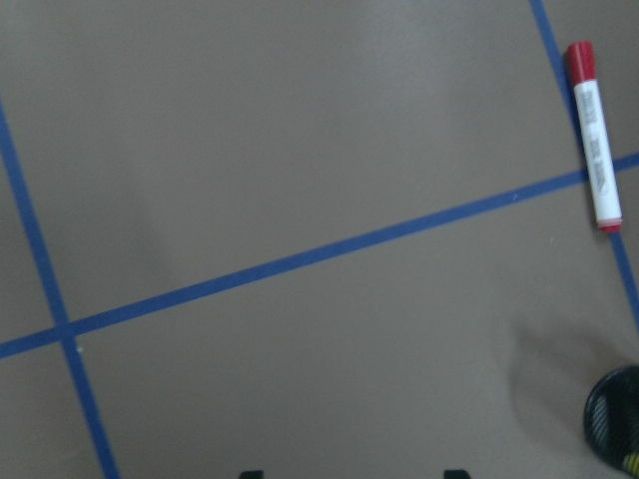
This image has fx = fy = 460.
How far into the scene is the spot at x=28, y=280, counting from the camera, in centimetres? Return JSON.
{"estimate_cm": 31.5}
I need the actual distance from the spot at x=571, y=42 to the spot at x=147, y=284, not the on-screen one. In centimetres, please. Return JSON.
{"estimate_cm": 36.3}
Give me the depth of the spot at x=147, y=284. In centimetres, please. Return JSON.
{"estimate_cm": 32.2}
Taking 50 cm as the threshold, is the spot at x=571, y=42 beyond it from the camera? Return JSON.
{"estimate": false}
